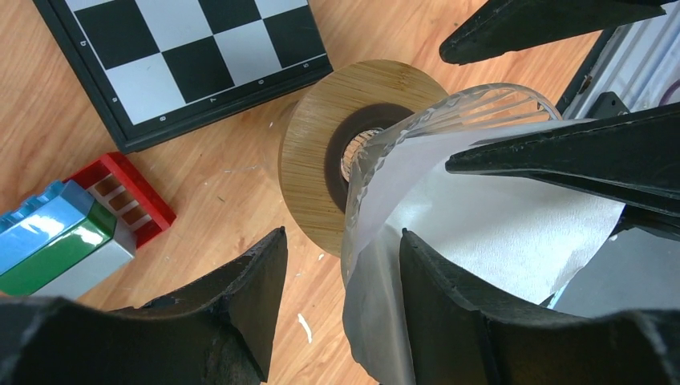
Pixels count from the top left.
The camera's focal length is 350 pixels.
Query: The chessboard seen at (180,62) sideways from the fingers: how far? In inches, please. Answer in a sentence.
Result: The left-right offset of the chessboard seen at (180,62) with respect to the end effector is 4.3 inches left.
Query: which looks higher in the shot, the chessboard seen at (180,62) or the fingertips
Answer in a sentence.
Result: The chessboard seen at (180,62) is higher in the shot.
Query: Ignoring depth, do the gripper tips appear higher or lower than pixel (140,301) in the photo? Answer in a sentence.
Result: In the photo, the gripper tips appear higher than pixel (140,301).
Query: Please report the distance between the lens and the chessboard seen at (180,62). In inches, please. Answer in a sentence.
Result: The distance between the camera and the chessboard seen at (180,62) comes out to 9.0 inches.
